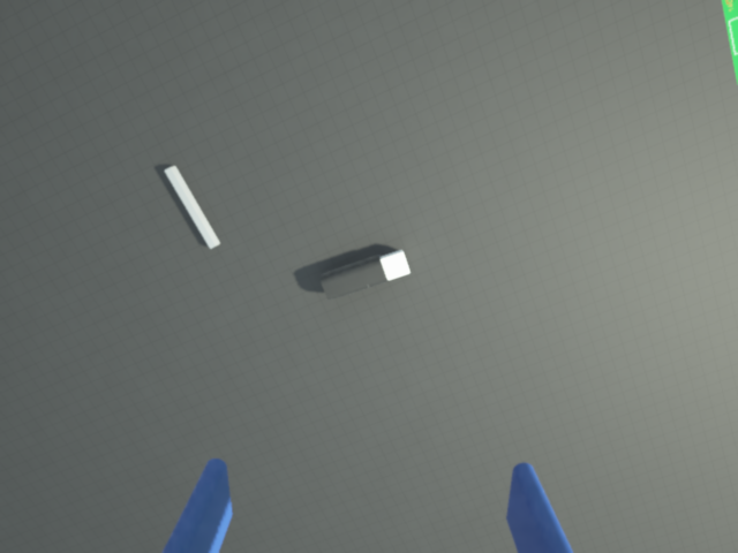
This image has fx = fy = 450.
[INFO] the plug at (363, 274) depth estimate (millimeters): 279
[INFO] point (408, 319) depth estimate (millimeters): 305
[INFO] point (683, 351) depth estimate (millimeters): 311
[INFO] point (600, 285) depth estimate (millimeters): 297
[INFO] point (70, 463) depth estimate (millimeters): 341
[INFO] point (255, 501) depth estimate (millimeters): 350
